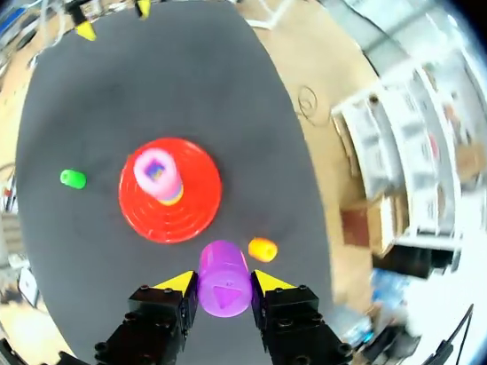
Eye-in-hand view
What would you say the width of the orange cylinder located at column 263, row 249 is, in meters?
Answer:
Just about 0.039 meters.
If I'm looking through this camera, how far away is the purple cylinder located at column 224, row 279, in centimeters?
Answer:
Close to 9.3 centimeters.
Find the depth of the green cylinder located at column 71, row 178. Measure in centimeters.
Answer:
That's 22.0 centimeters.
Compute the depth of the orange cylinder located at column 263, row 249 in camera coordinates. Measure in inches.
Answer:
Its depth is about 11.6 inches.
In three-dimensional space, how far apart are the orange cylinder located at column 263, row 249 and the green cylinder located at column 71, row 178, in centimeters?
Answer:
Roughly 33.9 centimeters in a straight line.
